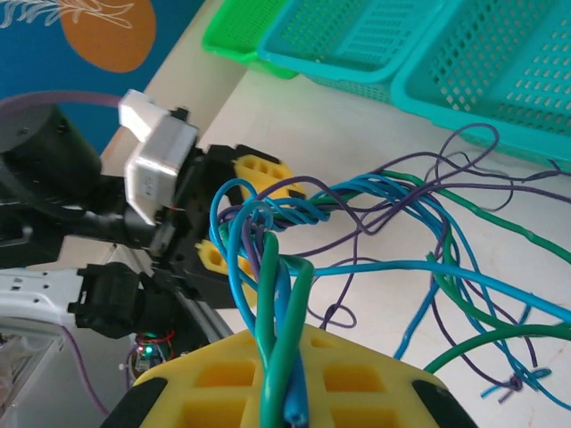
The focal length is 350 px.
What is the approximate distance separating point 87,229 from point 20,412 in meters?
0.716

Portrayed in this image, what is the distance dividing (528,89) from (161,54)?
0.612 m

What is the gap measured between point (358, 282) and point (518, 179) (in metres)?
0.183

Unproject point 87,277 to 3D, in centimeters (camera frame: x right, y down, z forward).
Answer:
(-24.9, 8.1, 44.2)

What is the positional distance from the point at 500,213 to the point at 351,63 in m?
0.321

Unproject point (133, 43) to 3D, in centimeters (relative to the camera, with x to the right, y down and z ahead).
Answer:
(-27.7, -31.5, 64.1)

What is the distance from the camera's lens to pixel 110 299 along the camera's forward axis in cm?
44.0

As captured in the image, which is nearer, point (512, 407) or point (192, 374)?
point (192, 374)

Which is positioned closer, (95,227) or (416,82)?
(95,227)

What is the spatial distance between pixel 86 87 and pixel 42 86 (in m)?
0.067

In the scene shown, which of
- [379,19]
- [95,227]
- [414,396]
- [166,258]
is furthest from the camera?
[379,19]

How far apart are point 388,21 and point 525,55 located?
0.712 ft

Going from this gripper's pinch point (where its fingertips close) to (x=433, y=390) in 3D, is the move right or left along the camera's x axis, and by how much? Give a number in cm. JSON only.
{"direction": "right", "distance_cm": 2.4}

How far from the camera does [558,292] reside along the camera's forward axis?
0.272 metres

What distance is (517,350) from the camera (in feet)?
0.896

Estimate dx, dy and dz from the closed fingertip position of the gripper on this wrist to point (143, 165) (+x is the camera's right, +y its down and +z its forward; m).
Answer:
(-0.080, -0.061, 0.101)

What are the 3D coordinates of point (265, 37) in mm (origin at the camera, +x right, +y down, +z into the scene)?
(-26, -254, 503)

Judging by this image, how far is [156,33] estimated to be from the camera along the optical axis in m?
0.657

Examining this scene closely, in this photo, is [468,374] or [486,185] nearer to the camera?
[468,374]

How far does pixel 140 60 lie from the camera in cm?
65.8

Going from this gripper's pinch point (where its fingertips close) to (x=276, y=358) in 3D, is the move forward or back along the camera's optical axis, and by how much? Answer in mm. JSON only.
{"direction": "back", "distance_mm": 32}

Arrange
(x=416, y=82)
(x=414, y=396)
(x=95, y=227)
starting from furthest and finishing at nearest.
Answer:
(x=416, y=82) → (x=95, y=227) → (x=414, y=396)

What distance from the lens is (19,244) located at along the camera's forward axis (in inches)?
10.43

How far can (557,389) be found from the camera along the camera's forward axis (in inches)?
9.88

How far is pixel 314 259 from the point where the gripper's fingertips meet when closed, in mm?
337

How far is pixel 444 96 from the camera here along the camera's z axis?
34.5cm

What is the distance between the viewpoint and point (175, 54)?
0.691 metres
